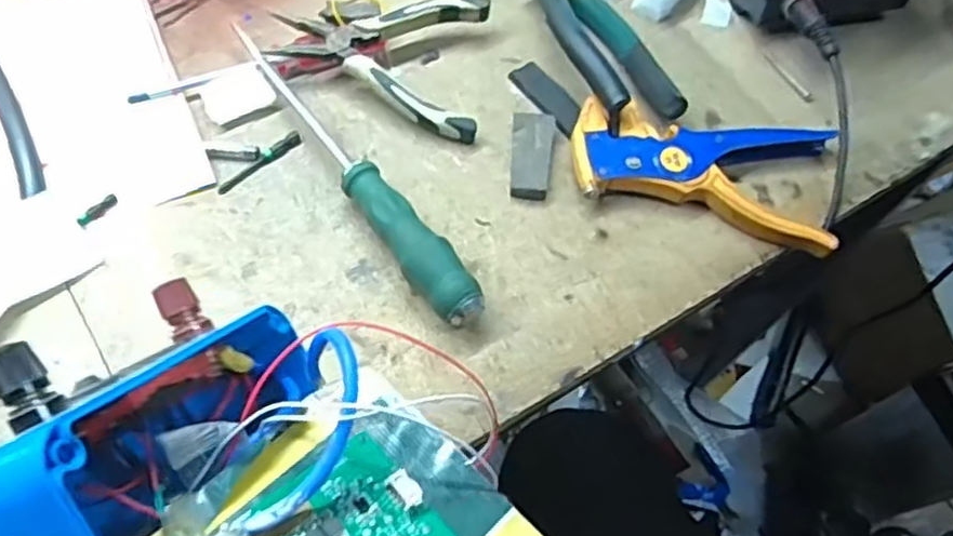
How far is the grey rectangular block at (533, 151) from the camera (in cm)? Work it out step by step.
Edge pixels: (536, 112), (528, 200)
Physical span across the view ≈ 5.7 cm
Apparent span = sqrt((536 - 528)^2 + (200 - 112)^2) = 88 px
Focal length ≈ 750 px
Depth = focal length * physical span / apparent span = 750 * 5.7 / 88 = 48.6 cm
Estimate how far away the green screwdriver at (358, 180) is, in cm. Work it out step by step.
Edge pixels: (240, 27), (450, 324)
Physical span across the view ≈ 22.4 cm
Apparent span = sqrt((450 - 240)^2 + (324 - 27)^2) = 364 px
Depth = focal length * physical span / apparent span = 750 * 22.4 / 364 = 46.2 cm
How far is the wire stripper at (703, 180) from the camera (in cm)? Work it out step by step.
Edge pixels: (577, 118), (823, 152)
Physical span across the view ≈ 15.7 cm
Apparent span = sqrt((823 - 577)^2 + (152 - 118)^2) = 248 px
Depth = focal length * physical span / apparent span = 750 * 15.7 / 248 = 47.5 cm
